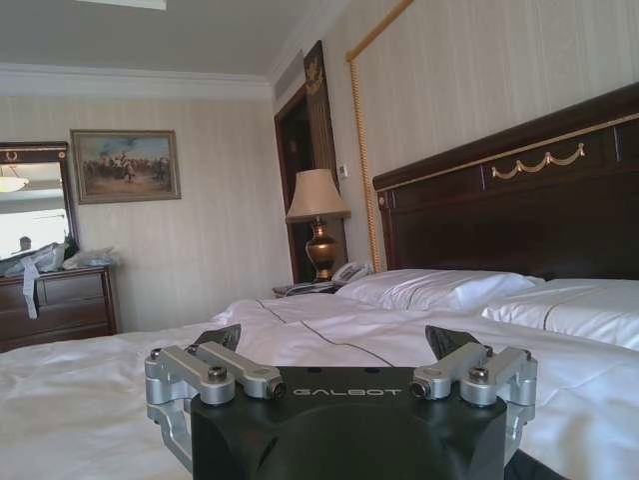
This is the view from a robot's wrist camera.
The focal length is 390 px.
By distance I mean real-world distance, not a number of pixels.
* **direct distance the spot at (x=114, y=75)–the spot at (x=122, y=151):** 0.65 m
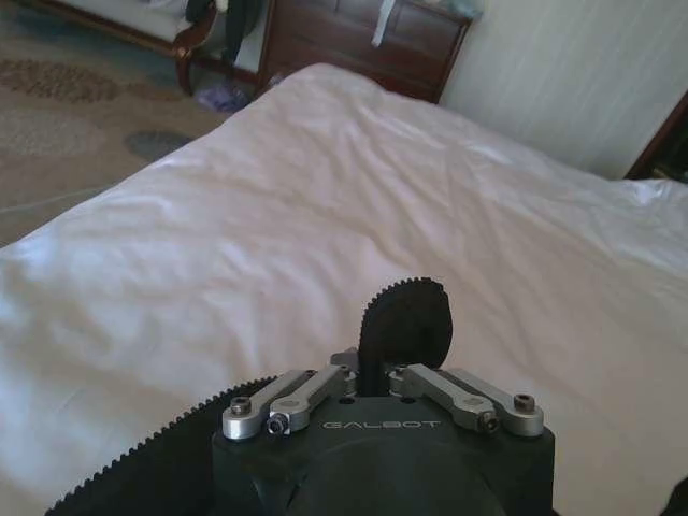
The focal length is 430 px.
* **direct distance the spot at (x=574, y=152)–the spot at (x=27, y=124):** 3.35 m
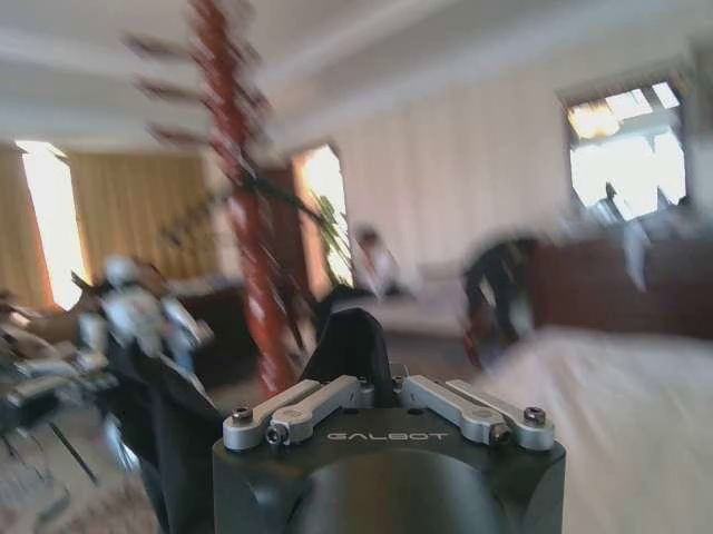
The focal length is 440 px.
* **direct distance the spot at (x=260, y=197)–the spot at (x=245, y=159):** 0.08 m
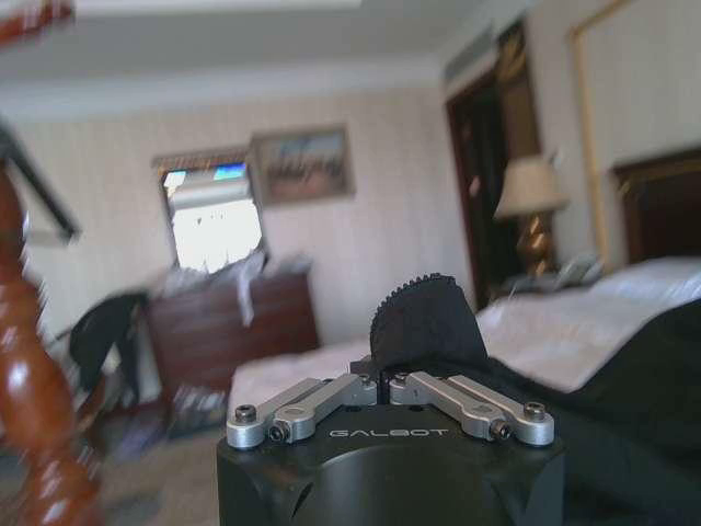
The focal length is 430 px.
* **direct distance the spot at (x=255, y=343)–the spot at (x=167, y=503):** 1.24 m
